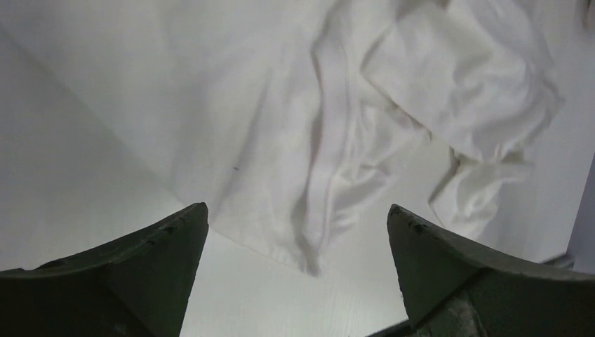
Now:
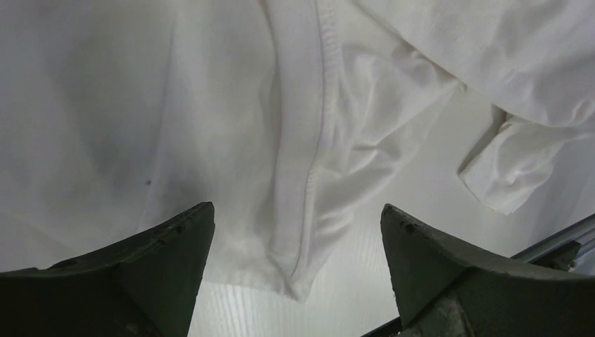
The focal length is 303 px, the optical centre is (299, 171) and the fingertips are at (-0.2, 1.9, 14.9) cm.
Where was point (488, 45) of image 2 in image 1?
[442, 109]
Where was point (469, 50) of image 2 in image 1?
[432, 111]
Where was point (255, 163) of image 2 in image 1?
[298, 167]
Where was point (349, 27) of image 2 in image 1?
[362, 90]
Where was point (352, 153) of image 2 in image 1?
[359, 169]
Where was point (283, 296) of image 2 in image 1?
[306, 273]
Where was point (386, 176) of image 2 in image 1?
[380, 189]
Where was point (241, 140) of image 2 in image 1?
[293, 151]
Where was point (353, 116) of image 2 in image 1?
[363, 142]
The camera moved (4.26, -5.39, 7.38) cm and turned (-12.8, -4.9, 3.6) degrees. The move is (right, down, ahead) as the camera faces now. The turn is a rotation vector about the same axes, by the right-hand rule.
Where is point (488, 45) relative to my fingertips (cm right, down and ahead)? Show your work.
Same point in image 1: (442, 109)
Lens distortion: small
With the camera's turn undone = (442, 109) rotated by (12.8, 4.9, -3.6) degrees = (482, 17)
Shift in y = 17 - 45 = -28 px
Pixels from centre = 17 - 171 = -154 px
Depth = (focal length * move down - pixels from centre * move ahead) / shift = (303 * (-5.39) - (-154) * 7.38) / (-28) = (-1633.17 - (-1136.52)) / (-28) = -496.65 / (-28) = 17.7 cm
Right of the camera ~ 11.2 cm
Down from the camera ~ -7.5 cm
Offset = (right, down, depth) - fingertips = (11.2, -7.5, 17.7) - (-0.2, 1.9, 14.9) = (11.4, -9.4, 2.8) cm
Between the fingers? no
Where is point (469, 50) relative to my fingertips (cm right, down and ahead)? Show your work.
Same point in image 1: (432, 111)
Lens distortion: small
With the camera's turn undone = (432, 111) rotated by (12.8, 4.9, -3.6) degrees = (470, 21)
Shift in y = 21 - 50 = -29 px
Pixels from centre = 21 - 171 = -150 px
Depth = (focal length * move down - pixels from centre * move ahead) / shift = (303 * (-5.39) - (-150) * 7.38) / (-29) = (-1633.17 - (-1107)) / (-29) = -526.17 / (-29) = 18.1 cm
Right of the camera ~ 10.3 cm
Down from the camera ~ -7.4 cm
Offset = (right, down, depth) - fingertips = (10.3, -7.4, 18.1) - (-0.2, 1.9, 14.9) = (10.5, -9.3, 3.2) cm
Between the fingers? no
